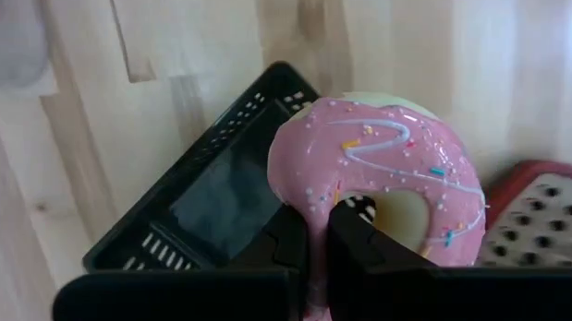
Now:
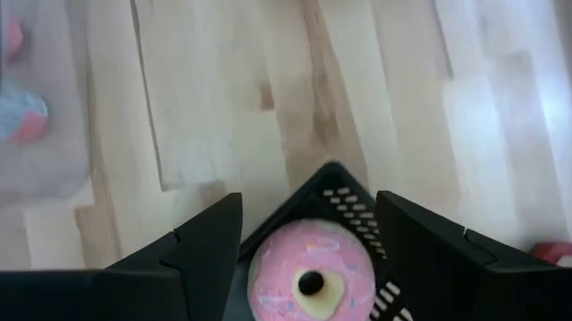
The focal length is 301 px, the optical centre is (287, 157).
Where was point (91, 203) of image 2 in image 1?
[56, 91]
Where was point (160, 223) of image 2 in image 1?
[129, 116]
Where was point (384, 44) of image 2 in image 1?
out of view
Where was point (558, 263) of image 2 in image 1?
[536, 181]
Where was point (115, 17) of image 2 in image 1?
out of view
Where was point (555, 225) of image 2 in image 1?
[546, 145]
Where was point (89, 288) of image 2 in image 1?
on the gripper
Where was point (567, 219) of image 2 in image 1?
[561, 140]
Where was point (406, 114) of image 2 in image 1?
[406, 9]
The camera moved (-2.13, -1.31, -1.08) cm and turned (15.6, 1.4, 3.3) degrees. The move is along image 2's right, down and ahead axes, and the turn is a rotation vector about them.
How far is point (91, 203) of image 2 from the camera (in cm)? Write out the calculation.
Match in image 1: (56, 91)
Lens distortion: small
With the camera's turn undone = (56, 91) rotated by (-15.6, -1.4, -3.3) degrees = (47, 187)
Parallax in x = 47 − 91 = -44 px
Pixels from centre = 47 − 287 = -240 px
Depth = (focal length × move right − pixels from centre × move ahead) ÷ parallax = (301 × (-2.13) − (-240) × (-1.08)) ÷ (-44) = (-641.13 − 259.2) ÷ (-44) = -900.33 ÷ (-44) = 20.5 cm
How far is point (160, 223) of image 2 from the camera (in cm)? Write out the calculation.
Match in image 1: (129, 116)
Lens distortion: small
With the camera's turn undone = (129, 116) rotated by (-15.6, -1.4, -3.3) degrees = (119, 208)
Parallax in x = 119 − 160 = -41 px
Pixels from centre = 119 − 287 = -168 px
Depth = (focal length × move right − pixels from centre × move ahead) ÷ parallax = (301 × (-2.13) − (-168) × (-1.08)) ÷ (-41) = (-641.13 − 181.44) ÷ (-41) = -822.57 ÷ (-41) = 20.1 cm
